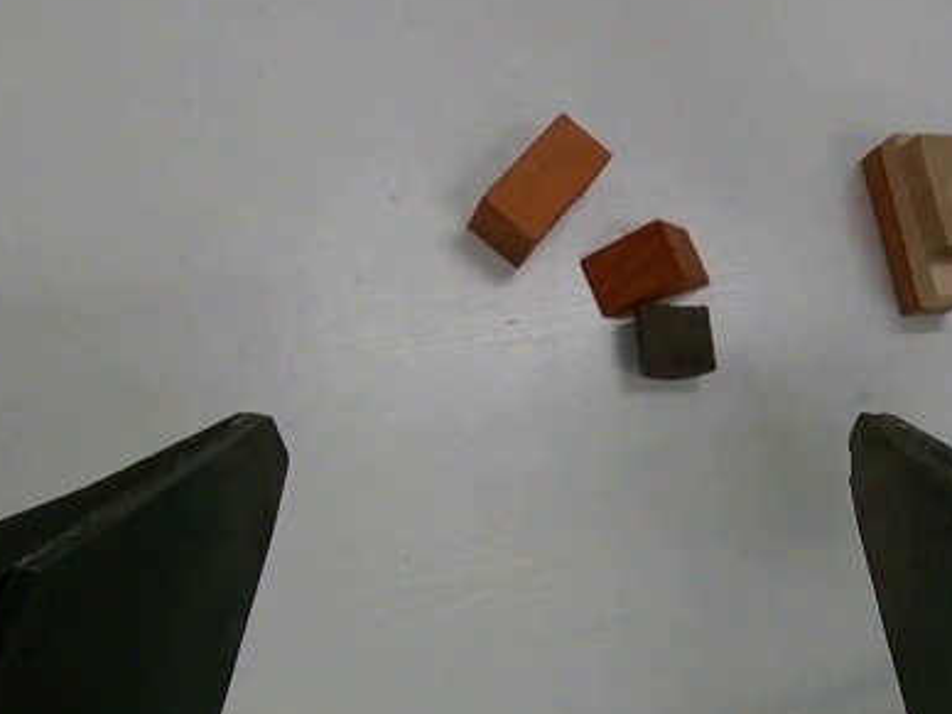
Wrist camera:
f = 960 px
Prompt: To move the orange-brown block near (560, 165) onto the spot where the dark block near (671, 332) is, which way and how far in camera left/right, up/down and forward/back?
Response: Right 4.8 centimetres, down 7.1 centimetres and forward 0.8 centimetres.

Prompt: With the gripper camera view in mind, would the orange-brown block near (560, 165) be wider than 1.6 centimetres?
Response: Yes.

